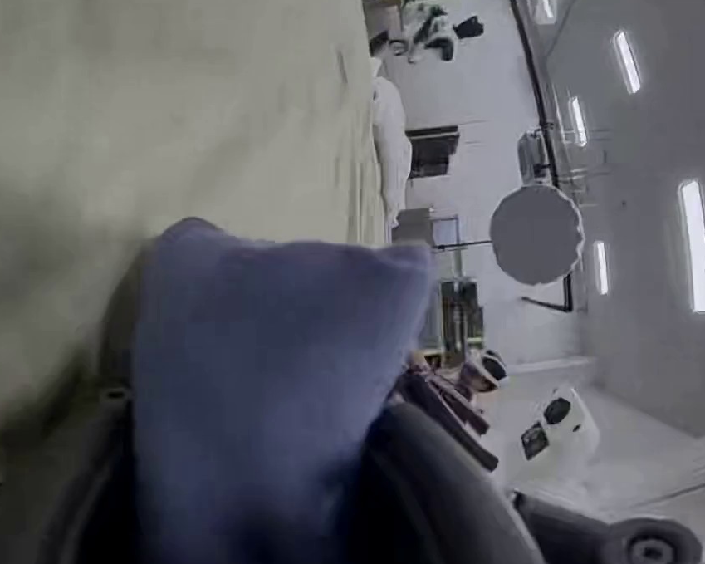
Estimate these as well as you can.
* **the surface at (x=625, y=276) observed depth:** 8.4 metres.
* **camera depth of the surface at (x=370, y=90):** 0.8 metres.
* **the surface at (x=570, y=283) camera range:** 9.3 metres.
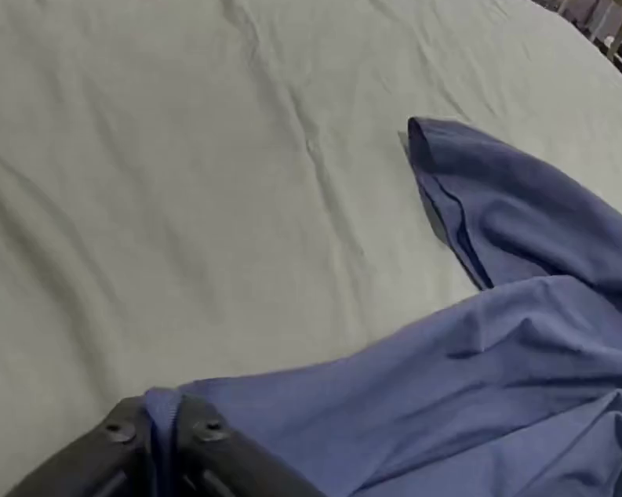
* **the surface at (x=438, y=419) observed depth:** 0.2 metres.
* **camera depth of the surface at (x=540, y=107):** 0.5 metres.
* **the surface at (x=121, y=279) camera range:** 0.2 metres.
